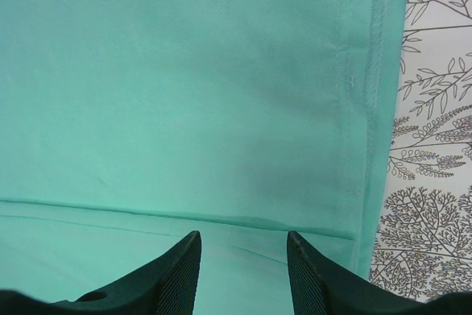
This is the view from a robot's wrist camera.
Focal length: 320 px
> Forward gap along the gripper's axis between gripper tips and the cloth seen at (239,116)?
Close to 72mm.
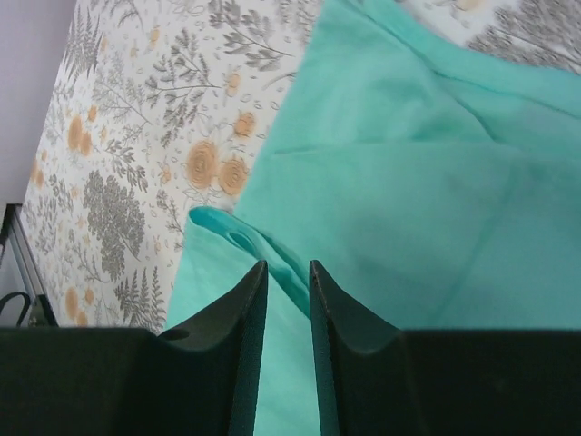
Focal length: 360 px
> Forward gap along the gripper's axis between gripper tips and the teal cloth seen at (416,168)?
Close to 50mm.
